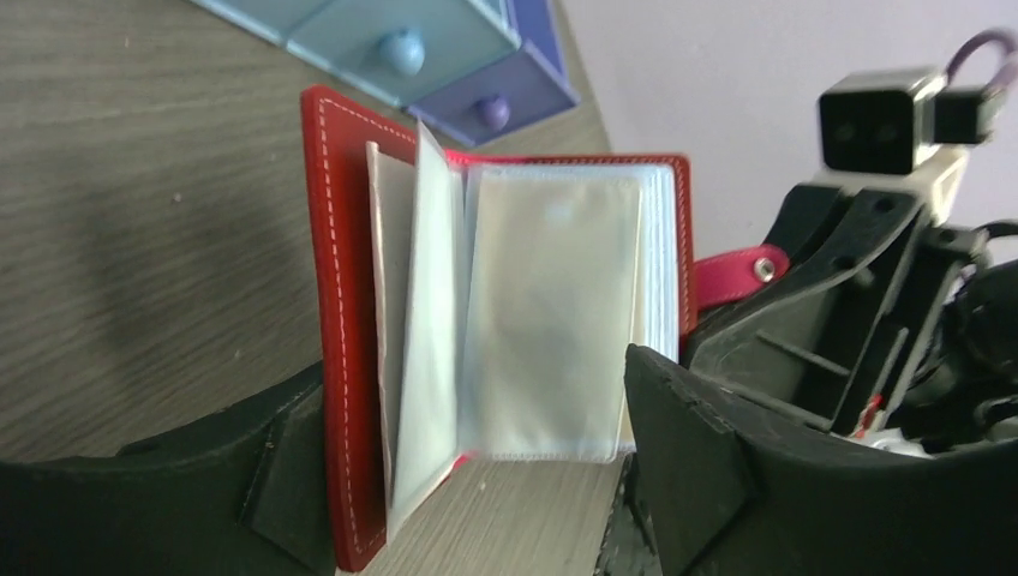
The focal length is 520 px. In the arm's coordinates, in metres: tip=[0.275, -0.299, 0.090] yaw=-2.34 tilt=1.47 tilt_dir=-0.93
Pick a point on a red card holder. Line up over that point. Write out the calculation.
Red card holder: pixel (345, 125)
Spot straight below the gripper: (475, 358)
Offset right in the image ~ -0.068 m
Offset up in the image ~ 0.026 m
Image right, in the arm's axes = (cos(yaw), sin(yaw)) = (cos(-2.34), sin(-2.34)) = (-0.696, -0.718)
Image up, in the arm's axes = (-sin(yaw), cos(yaw)) = (0.718, -0.696)
Move = offset right * image right + offset up * image up = -0.068 * (-0.696, -0.718) + 0.026 * (0.718, -0.696) = (0.066, 0.031) m
Target = tip + move = (0.275, -0.299) + (0.066, 0.031) = (0.341, -0.268) m
Distance to move = sqrt(0.066**2 + 0.031**2) = 0.073 m
Lined up already (within 0.02 m)? 0.073 >= 0.02, so no
